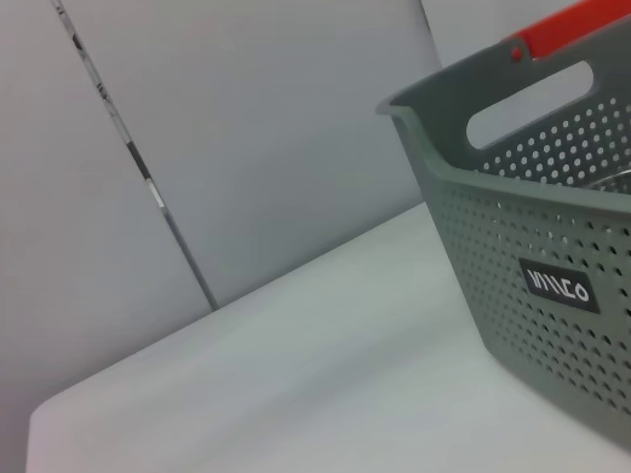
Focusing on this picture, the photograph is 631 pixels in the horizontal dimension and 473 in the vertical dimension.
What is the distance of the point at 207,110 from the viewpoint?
84.3 centimetres

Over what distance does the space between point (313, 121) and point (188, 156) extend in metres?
0.153

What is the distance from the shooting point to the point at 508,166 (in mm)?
531

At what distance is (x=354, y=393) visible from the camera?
0.556 metres

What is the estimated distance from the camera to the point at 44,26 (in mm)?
777

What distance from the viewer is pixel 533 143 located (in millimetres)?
534

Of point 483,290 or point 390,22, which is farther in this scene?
point 390,22

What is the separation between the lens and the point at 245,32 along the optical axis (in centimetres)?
83.4

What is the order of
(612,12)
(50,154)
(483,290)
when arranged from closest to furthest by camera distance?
(483,290) → (612,12) → (50,154)

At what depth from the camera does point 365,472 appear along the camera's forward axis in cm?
46.3

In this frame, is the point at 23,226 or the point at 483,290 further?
the point at 23,226

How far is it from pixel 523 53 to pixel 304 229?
1.449 ft

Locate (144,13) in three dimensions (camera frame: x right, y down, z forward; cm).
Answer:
(-18.1, -23.6, 80.1)

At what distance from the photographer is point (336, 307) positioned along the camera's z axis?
0.727m

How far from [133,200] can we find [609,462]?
609 mm

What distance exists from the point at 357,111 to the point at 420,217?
14.9 centimetres

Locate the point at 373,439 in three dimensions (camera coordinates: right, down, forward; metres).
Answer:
(0.039, 0.138, 0.491)

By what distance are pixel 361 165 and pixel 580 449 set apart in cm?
55.8

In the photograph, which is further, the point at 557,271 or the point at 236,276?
the point at 236,276

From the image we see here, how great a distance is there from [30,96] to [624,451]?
2.191 feet

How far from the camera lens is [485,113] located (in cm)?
88.0

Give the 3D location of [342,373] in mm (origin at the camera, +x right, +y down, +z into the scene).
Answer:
(22, 112, 595)

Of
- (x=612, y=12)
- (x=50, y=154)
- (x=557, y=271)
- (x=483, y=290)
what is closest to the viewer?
(x=557, y=271)
